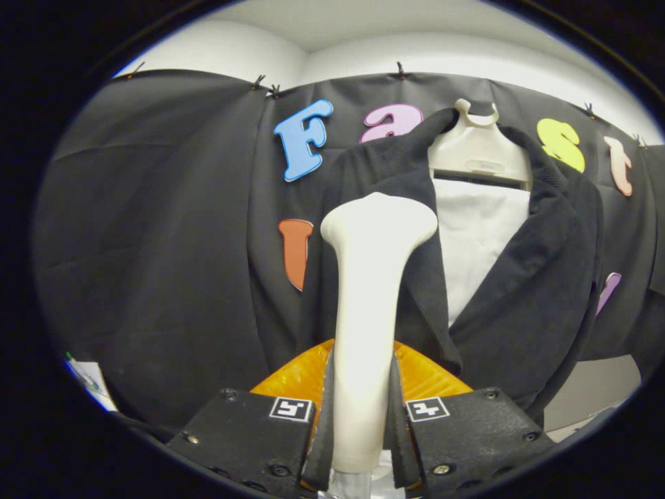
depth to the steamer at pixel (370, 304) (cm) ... 11
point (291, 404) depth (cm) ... 6
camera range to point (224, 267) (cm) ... 77
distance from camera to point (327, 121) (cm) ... 72
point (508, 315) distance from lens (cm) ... 17
